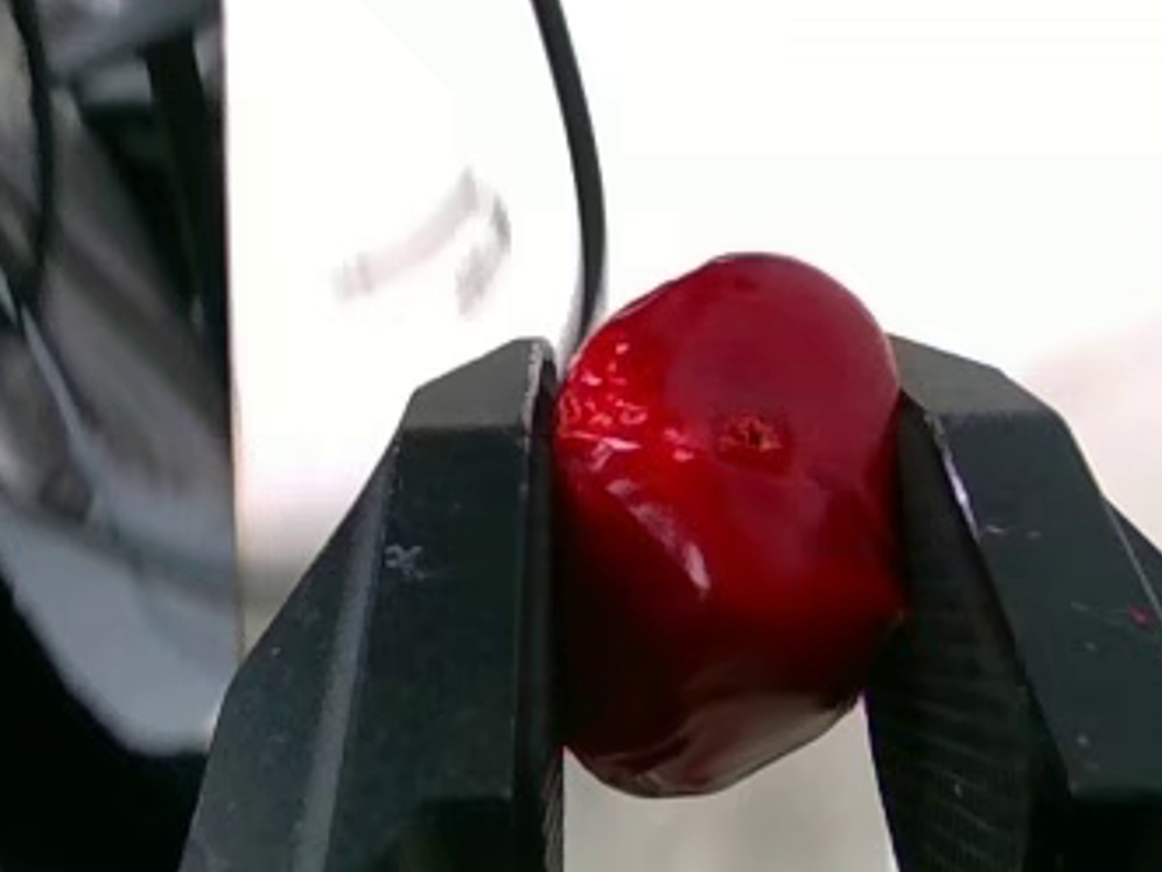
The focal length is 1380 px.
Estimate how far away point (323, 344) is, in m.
0.390
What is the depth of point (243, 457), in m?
0.382
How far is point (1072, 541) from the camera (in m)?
0.067
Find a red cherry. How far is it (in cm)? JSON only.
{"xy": [726, 407], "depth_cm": 7.8}
